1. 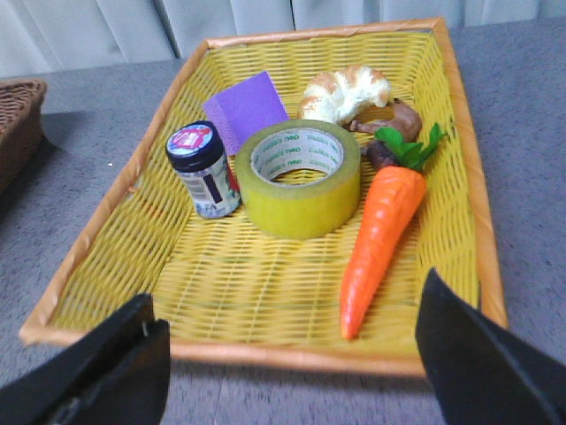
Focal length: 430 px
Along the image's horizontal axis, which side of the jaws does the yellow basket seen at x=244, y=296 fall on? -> left
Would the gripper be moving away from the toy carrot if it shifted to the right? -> No
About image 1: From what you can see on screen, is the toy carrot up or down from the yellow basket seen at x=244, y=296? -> up
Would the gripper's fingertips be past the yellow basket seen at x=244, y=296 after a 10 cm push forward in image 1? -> No
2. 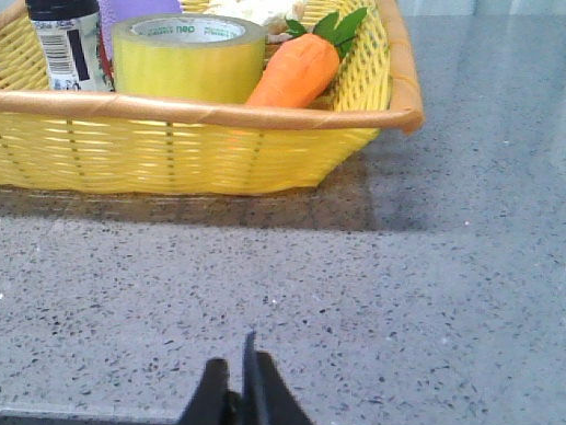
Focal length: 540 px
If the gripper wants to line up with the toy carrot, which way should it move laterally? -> right
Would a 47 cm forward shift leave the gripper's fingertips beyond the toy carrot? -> Yes
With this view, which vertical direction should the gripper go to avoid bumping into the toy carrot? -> down
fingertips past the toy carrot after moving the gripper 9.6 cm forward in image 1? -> No
